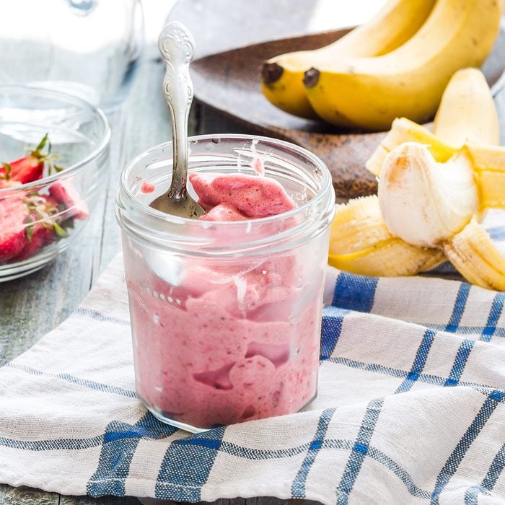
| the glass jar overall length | 0.12 m |
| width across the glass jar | 0.08 m |
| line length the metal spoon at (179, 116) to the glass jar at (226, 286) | 0.08 m |
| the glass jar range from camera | 0.50 m |
